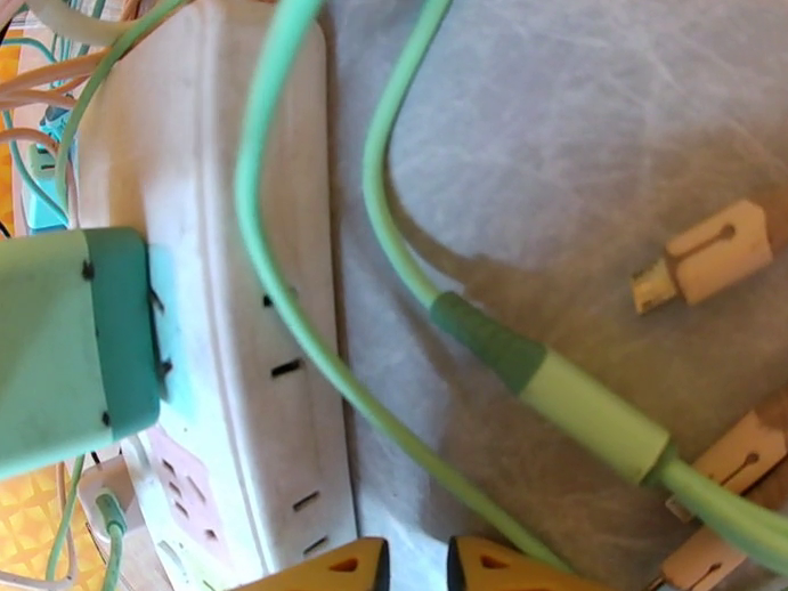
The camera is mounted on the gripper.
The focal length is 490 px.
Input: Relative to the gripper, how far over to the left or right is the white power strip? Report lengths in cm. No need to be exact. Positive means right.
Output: -3
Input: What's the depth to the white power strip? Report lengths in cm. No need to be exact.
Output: 8
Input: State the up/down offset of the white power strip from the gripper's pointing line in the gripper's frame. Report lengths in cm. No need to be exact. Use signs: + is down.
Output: -2
